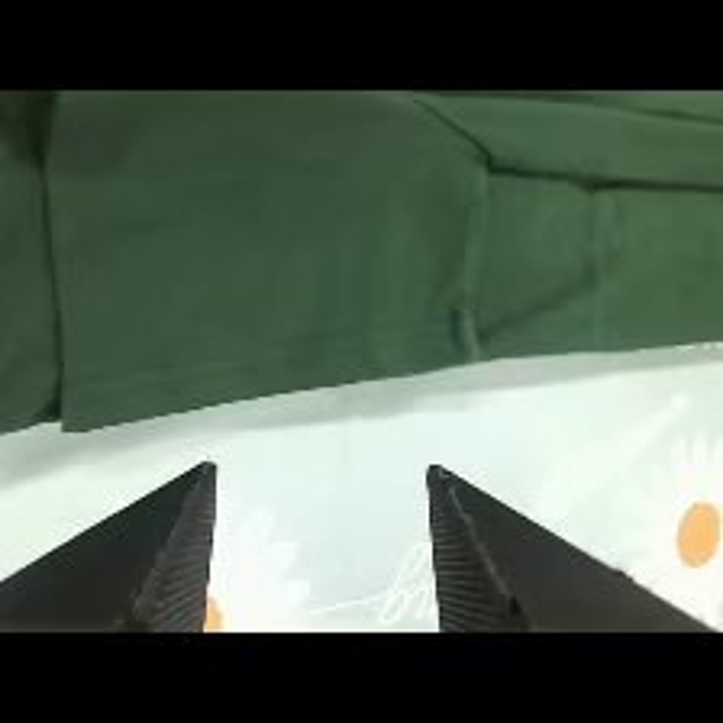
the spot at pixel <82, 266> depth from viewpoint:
27 centimetres
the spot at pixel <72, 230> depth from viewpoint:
27 centimetres
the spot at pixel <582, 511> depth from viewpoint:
41 centimetres
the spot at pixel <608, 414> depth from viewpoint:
41 centimetres
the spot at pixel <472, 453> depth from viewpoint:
37 centimetres
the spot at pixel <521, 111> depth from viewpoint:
35 centimetres
